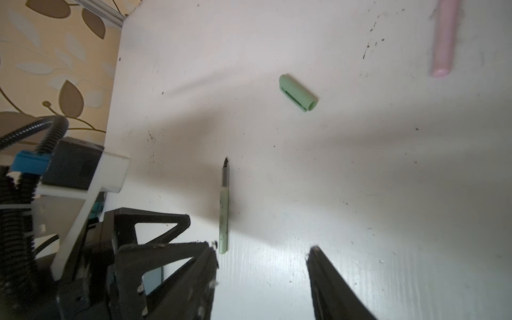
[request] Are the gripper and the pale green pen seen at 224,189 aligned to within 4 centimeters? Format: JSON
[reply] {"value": false}
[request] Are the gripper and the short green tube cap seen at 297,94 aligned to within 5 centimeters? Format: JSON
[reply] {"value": false}
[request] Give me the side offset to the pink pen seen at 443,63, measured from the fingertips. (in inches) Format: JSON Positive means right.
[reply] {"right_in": 5.9}
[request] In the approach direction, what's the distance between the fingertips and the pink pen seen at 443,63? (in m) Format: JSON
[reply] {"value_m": 0.099}
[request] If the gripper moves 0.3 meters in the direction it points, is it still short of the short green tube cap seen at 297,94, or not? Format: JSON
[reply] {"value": false}
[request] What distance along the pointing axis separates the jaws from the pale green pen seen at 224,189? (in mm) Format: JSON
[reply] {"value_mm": 150}
